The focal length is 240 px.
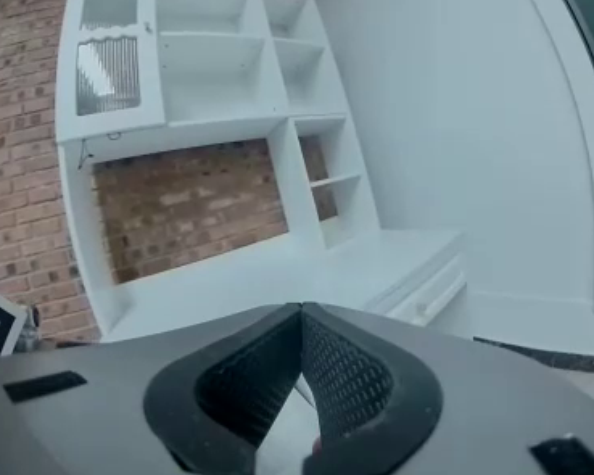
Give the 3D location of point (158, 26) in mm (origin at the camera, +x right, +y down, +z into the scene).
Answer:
(-583, -804, 668)

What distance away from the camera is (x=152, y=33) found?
49.3 cm

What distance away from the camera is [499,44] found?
49.9 cm

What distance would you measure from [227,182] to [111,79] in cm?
56.0

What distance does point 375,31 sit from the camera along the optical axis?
0.841 metres

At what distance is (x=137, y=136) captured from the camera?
0.577 m

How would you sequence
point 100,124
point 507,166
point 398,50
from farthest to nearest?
1. point 398,50
2. point 507,166
3. point 100,124

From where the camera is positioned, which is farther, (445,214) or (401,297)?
(445,214)

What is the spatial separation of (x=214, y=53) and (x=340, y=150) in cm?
62.9

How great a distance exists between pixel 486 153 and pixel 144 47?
120.1 cm

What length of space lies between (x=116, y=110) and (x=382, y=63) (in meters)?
1.079

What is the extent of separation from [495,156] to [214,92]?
1107mm

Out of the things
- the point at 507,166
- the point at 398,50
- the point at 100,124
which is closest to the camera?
the point at 100,124

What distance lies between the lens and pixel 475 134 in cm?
71.3

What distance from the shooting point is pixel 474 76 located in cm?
62.4

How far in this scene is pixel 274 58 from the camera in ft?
2.316

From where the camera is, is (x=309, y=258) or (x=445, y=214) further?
(x=445, y=214)

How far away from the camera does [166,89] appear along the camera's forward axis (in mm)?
737

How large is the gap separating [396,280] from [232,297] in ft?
1.342

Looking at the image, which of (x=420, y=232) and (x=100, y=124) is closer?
(x=100, y=124)

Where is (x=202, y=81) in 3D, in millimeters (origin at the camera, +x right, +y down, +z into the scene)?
(-388, -595, 794)

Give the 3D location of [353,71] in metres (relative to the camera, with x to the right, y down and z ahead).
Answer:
(0.289, -0.841, 1.032)

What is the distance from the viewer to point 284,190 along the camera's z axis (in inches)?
36.89
